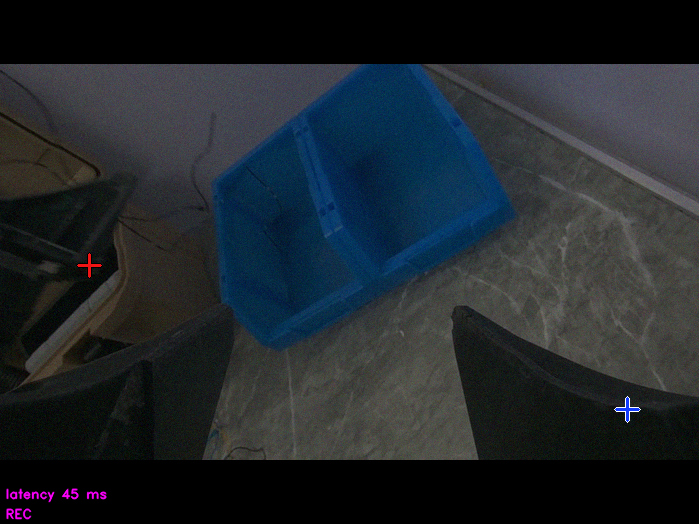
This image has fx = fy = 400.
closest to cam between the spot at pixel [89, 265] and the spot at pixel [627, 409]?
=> The spot at pixel [627, 409].
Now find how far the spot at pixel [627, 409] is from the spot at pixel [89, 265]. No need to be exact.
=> 36 cm.
